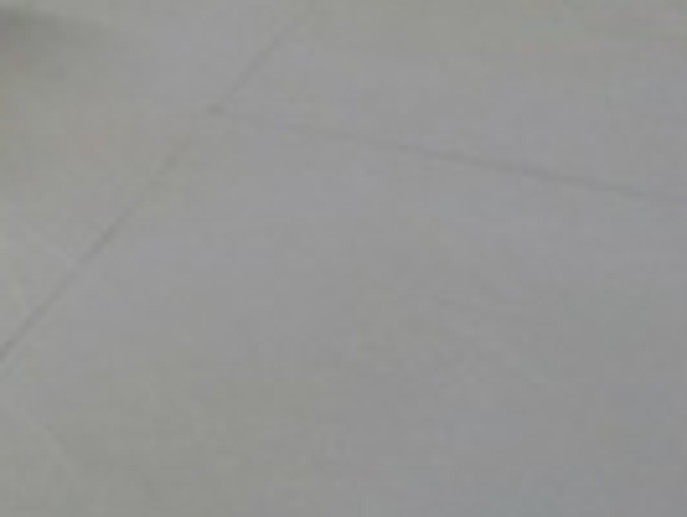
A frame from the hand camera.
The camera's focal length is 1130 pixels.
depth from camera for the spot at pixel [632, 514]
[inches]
7.8
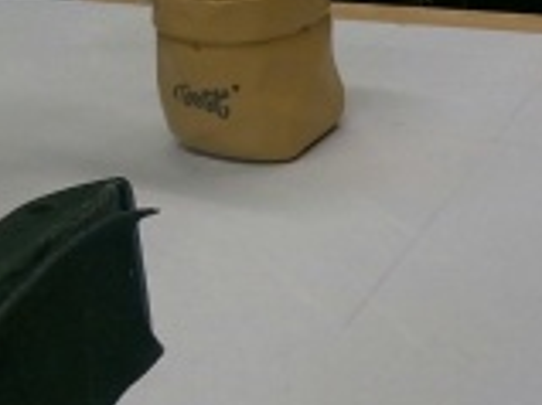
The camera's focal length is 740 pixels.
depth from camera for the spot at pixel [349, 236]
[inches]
11.1
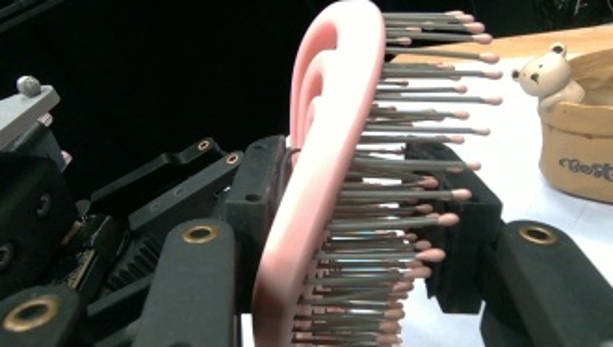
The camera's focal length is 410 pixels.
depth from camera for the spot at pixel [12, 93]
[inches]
36.1
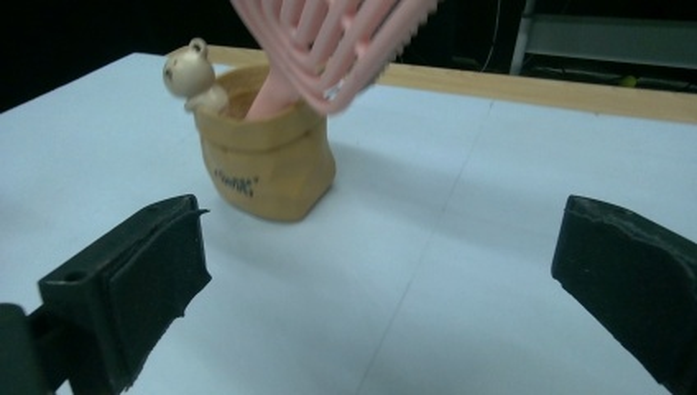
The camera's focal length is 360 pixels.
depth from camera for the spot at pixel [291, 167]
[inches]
8.0
